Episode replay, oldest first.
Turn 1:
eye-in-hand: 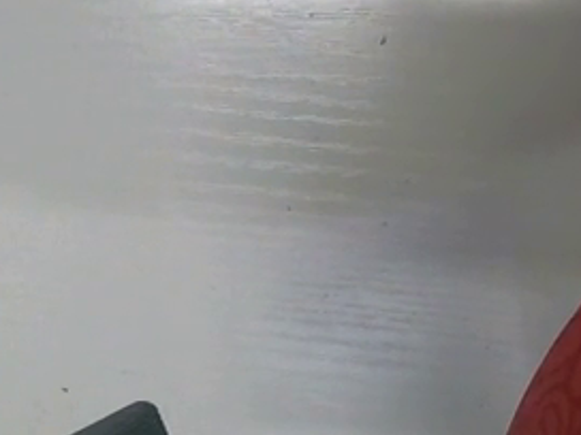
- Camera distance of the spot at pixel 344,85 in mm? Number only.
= 170
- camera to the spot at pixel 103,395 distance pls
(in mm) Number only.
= 221
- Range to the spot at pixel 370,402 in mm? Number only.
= 194
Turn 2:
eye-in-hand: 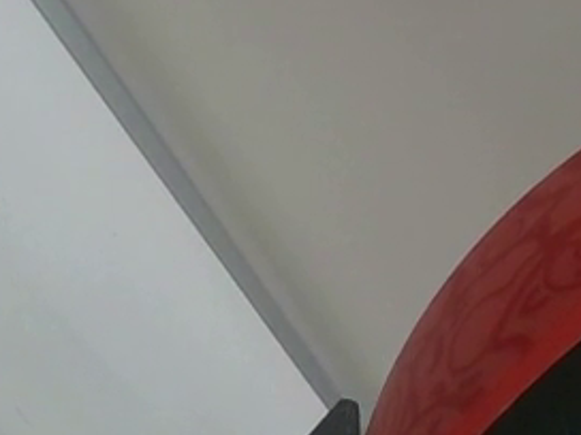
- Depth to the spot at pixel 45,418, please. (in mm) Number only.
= 530
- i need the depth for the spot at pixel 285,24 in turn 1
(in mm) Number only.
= 170
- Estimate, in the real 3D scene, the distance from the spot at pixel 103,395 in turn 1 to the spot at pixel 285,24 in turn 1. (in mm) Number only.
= 108
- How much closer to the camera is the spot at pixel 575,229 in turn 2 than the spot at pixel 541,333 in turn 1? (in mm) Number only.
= 94
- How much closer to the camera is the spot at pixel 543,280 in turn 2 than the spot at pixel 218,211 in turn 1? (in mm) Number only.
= 112
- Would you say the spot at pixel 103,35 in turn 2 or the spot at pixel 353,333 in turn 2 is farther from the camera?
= spot at pixel 353,333 in turn 2
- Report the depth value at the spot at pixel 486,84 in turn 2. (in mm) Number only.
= 531
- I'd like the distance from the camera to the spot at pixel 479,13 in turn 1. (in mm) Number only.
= 156
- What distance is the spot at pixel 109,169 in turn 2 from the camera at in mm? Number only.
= 622
